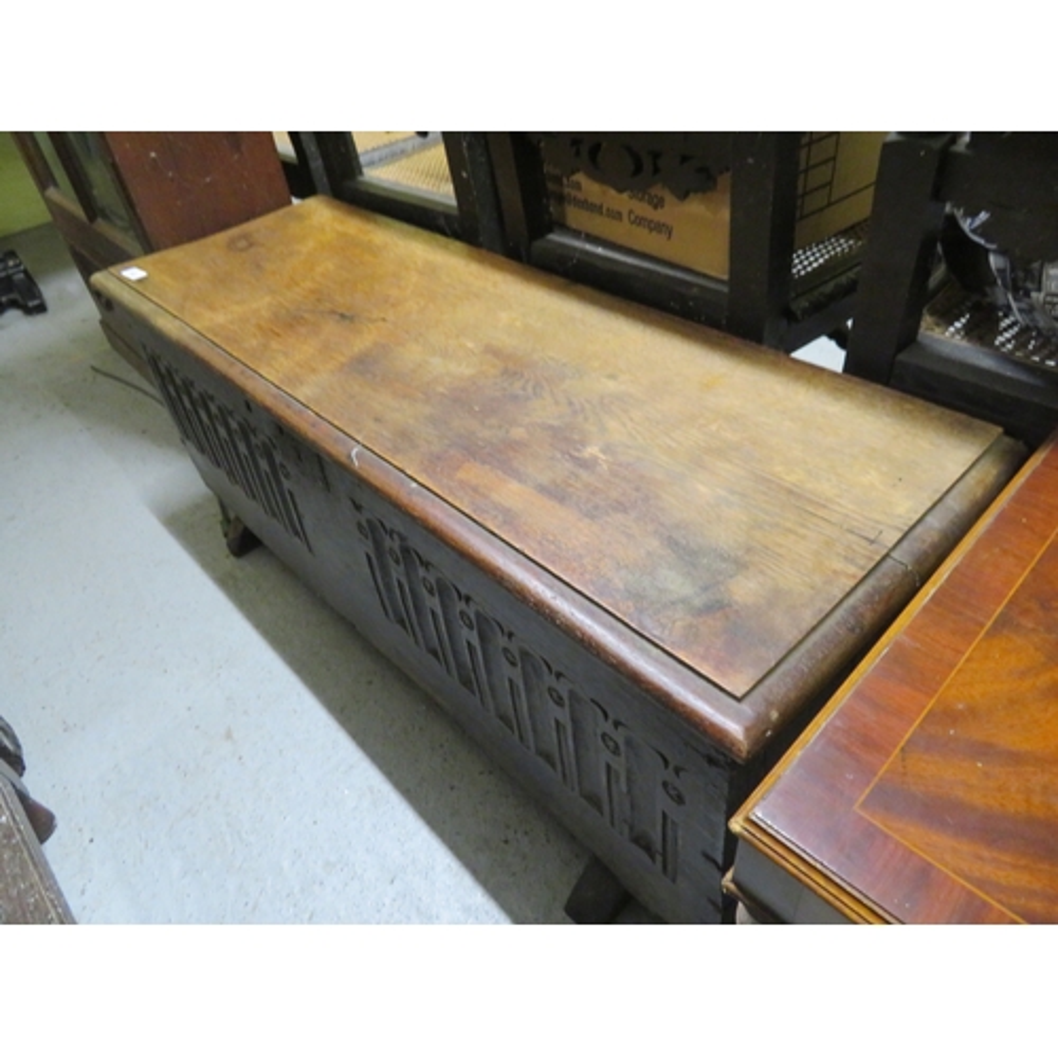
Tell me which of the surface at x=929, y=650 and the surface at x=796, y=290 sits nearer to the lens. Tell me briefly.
The surface at x=929, y=650 is closest.
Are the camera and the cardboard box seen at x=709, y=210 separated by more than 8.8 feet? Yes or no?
no
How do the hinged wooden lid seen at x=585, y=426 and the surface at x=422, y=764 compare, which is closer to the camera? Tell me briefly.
The hinged wooden lid seen at x=585, y=426 is closer.
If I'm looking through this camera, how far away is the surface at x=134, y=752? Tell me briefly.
5.2 feet, roughly.
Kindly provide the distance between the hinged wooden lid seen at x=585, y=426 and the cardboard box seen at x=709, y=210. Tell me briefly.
Around 1.1 feet, point to point.
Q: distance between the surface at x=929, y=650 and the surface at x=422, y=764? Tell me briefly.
I'd say 2.9 feet.
